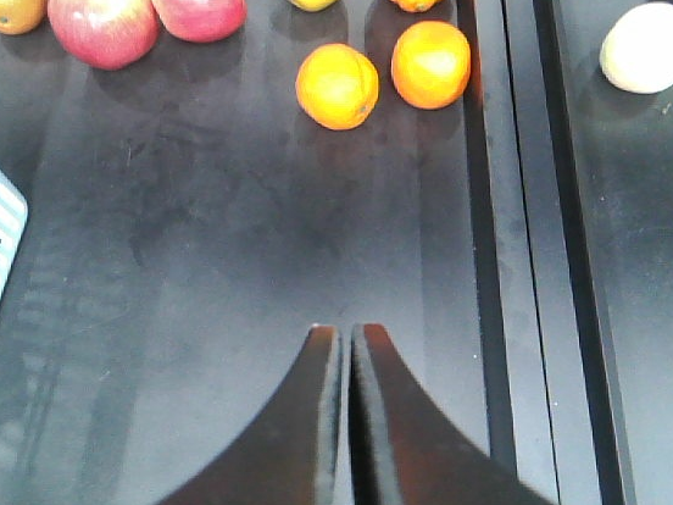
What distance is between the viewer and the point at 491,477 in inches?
2.77

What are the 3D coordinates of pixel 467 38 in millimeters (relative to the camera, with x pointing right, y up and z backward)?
(122, 199, -553)

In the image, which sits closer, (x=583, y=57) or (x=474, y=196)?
(x=474, y=196)

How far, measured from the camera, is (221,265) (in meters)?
0.523

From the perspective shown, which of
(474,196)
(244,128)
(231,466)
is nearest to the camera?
(231,466)

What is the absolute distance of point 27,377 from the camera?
1.614 feet

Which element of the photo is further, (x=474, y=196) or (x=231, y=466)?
(x=474, y=196)

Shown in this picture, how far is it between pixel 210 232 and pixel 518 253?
0.854 feet

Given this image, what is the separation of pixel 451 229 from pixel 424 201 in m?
0.035

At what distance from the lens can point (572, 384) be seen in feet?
1.385

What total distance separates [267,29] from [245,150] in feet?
0.478

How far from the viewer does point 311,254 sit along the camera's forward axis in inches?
20.63

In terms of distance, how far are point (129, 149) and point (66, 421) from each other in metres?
0.243

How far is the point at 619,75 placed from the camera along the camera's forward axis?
550mm

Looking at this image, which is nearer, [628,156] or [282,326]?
[282,326]

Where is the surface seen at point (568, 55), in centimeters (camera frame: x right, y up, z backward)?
(21.0, 17.9, -54.2)

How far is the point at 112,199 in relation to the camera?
55.0 cm

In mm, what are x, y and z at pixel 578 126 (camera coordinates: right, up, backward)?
(226, 118, -562)

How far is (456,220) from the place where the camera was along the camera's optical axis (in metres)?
0.530

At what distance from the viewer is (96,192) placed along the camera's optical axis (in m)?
0.553

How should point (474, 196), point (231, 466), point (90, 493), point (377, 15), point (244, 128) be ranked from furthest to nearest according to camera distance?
point (377, 15), point (244, 128), point (474, 196), point (90, 493), point (231, 466)

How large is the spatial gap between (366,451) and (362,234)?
44.4 cm

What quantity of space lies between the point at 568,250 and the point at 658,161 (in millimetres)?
131
